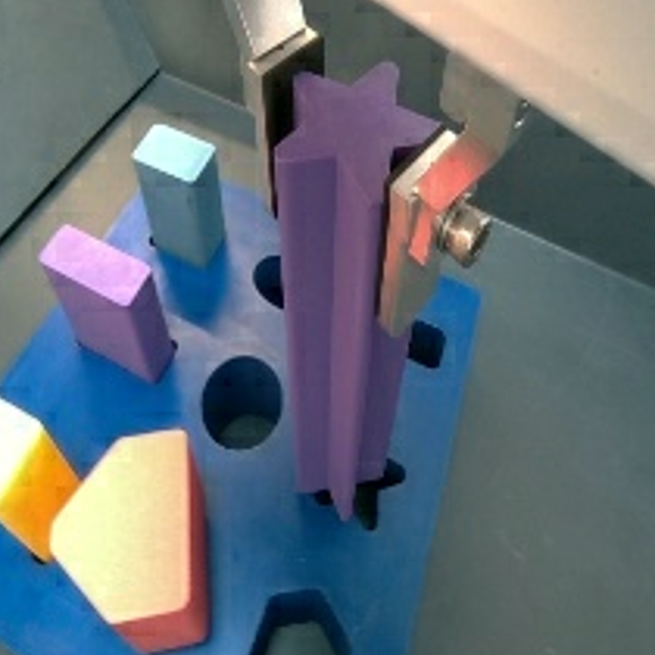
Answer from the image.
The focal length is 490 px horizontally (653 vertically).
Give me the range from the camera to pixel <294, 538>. It's 22.5 centimetres away.
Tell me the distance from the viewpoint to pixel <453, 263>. About 37.5 centimetres.
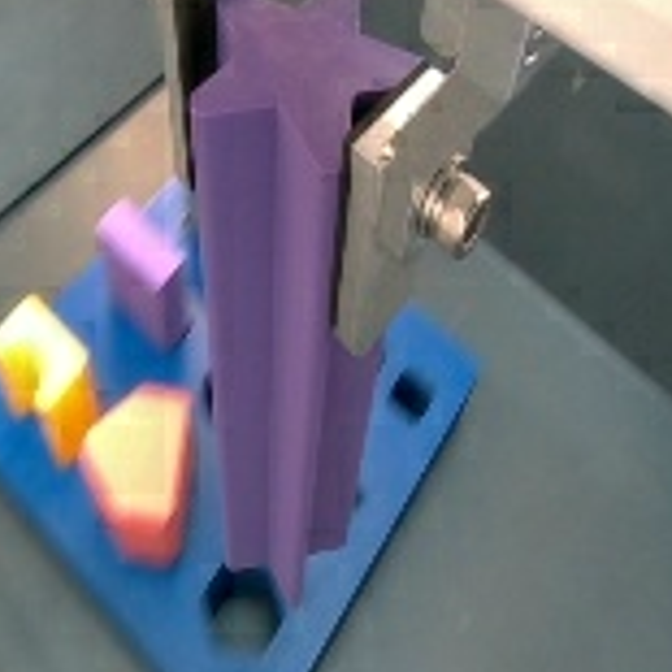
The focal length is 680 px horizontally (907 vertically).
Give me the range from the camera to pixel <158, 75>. It's 58.2 centimetres away.
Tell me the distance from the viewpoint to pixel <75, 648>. About 37.2 centimetres.
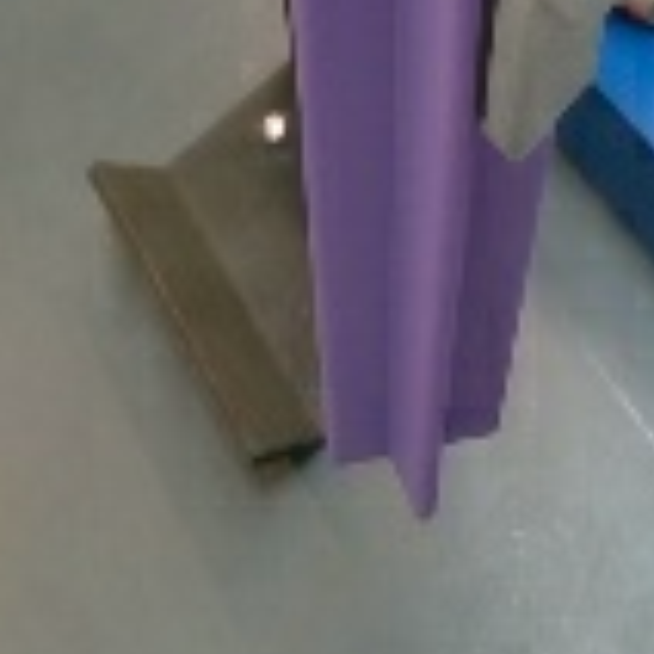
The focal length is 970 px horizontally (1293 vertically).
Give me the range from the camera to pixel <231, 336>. It's 38.1 centimetres away.
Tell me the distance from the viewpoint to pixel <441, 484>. About 37.6 centimetres.
